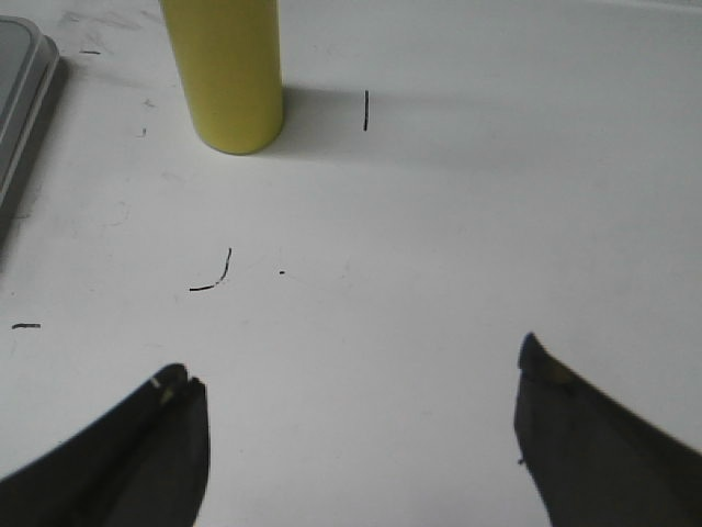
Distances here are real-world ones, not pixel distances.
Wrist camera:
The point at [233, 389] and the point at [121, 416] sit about nine inches from each other.
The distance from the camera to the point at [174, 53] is twelve inches.
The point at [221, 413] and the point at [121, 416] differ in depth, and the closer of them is the point at [121, 416].
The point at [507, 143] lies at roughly sixteen inches from the camera.
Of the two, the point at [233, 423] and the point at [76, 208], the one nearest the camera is the point at [233, 423].
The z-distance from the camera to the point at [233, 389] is twelve inches.
